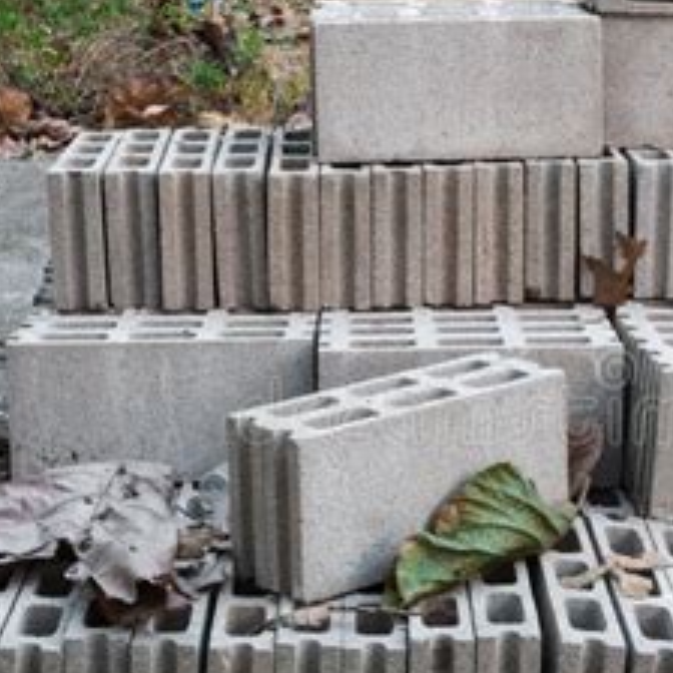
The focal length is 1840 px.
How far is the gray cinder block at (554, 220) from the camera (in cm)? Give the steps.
Opposite edges: (550, 158), (550, 301)
Real size ≈ 25.5 cm
Size in pixels = 301 - 158 = 143 px
Depth = focal length * real size / size in pixels = 1840 * 25.5 / 143 = 328.1 cm
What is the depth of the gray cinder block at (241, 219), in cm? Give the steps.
Opposite edges: (241, 127), (240, 311)
Real size ≈ 32.5 cm
Size in pixels = sqrt((241 - 240)^2 + (311 - 127)^2) = 184 px
Depth = focal length * real size / size in pixels = 1840 * 32.5 / 184 = 325.0 cm
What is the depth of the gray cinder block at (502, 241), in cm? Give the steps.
Opposite edges: (499, 161), (499, 303)
Real size ≈ 25.1 cm
Size in pixels = 303 - 161 = 142 px
Depth = focal length * real size / size in pixels = 1840 * 25.1 / 142 = 325.2 cm
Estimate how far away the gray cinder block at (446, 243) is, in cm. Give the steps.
Opposite edges: (449, 164), (448, 305)
Real size ≈ 24.9 cm
Size in pixels = sqrt((449 - 448)^2 + (305 - 164)^2) = 141 px
Depth = focal length * real size / size in pixels = 1840 * 24.9 / 141 = 324.9 cm
